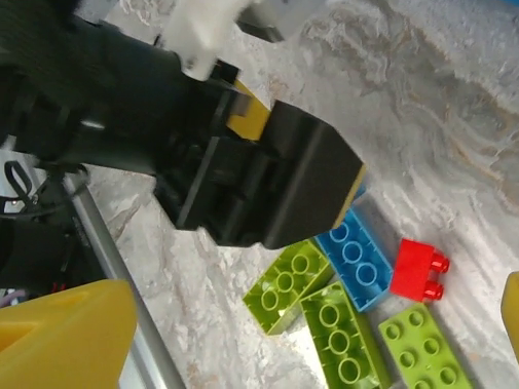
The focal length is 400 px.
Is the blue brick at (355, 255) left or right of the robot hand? Right
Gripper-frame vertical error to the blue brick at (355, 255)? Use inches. Down by 4.0 inches
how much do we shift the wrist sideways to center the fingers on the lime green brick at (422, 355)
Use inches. Right by 2.4 inches
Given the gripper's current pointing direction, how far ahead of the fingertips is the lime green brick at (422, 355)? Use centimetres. Roughly 8.3 centimetres
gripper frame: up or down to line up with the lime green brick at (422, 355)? Down
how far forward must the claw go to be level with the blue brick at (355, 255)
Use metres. Roughly 0.131 metres
